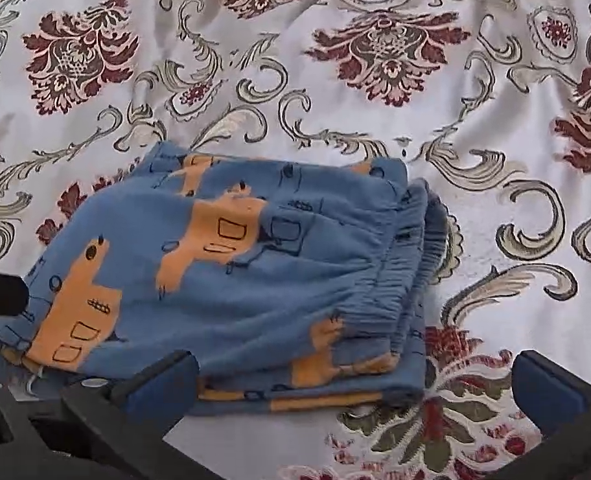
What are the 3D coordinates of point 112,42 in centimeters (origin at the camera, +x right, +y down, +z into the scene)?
(-22.1, -22.9, 50.8)

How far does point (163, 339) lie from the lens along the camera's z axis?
204 mm

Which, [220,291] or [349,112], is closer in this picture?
[220,291]

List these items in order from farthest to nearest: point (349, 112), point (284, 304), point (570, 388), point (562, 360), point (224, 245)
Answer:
point (349, 112) → point (224, 245) → point (284, 304) → point (562, 360) → point (570, 388)

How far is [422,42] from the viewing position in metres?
0.42

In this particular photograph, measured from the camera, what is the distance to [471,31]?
42.6 centimetres

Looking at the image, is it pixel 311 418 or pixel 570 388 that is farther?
pixel 311 418

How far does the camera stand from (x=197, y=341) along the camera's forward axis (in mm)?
195

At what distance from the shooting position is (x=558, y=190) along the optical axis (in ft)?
0.86

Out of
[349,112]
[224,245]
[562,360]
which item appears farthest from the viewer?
[349,112]

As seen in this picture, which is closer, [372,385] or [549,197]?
[372,385]

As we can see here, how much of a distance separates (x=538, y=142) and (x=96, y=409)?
0.32 m

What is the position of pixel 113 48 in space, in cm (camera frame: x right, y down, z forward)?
(-21.7, -21.9, 50.6)

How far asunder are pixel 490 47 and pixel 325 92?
0.16 m

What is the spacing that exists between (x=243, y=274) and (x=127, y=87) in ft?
1.16

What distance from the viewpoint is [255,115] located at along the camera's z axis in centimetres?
41.3

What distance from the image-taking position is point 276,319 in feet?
0.62

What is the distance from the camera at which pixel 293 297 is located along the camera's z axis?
20.1cm

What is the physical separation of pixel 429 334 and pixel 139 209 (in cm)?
16.6

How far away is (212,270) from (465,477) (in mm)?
139

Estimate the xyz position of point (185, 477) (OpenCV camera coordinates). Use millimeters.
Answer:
(-15, 31, 58)

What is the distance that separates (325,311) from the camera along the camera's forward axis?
18.3 centimetres

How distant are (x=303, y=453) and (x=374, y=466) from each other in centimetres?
2.7
